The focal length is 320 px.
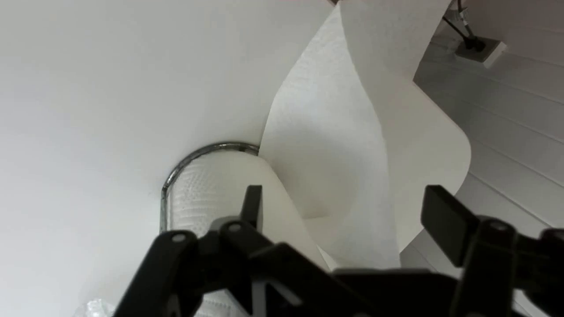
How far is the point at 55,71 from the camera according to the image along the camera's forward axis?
0.228 meters

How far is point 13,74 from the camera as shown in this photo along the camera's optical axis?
0.221 m

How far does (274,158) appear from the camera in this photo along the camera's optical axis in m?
0.307

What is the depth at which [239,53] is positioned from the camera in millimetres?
258

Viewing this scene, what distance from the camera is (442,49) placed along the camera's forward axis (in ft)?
3.590

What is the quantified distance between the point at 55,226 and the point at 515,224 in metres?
0.863

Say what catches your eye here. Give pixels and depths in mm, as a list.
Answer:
- roll [207,185]: 248 mm
- loose sheet [326,132]: 299 mm

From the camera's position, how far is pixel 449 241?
0.137 m

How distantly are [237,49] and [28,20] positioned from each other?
137mm

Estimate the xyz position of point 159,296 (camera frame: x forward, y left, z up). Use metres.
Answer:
(0.083, 0.032, -0.035)

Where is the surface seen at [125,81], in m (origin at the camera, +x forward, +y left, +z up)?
(0.244, 0.120, 0.060)

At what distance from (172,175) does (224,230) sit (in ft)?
0.630

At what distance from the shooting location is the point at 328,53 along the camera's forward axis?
0.897ft

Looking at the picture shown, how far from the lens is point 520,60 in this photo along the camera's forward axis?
2.850ft

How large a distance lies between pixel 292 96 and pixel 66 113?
0.583 feet

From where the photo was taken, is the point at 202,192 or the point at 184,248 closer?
the point at 184,248

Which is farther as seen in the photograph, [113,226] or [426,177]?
[426,177]

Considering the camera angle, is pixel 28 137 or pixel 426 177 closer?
pixel 28 137
